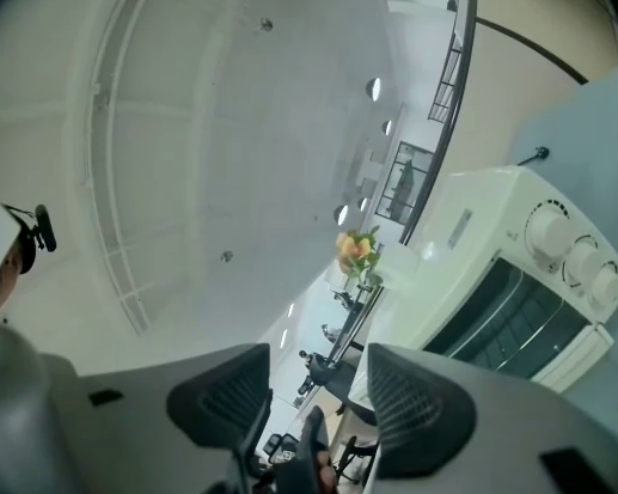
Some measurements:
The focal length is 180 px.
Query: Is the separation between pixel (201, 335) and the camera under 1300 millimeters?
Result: nope
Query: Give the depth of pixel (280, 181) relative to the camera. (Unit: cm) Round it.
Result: about 379 centimeters
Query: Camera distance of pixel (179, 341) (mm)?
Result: about 2107 millimeters
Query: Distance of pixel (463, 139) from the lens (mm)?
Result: about 491 millimeters
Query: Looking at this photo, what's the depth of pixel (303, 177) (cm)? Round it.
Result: about 436 centimeters
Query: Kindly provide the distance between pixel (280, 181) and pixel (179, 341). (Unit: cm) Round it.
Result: about 349 centimeters
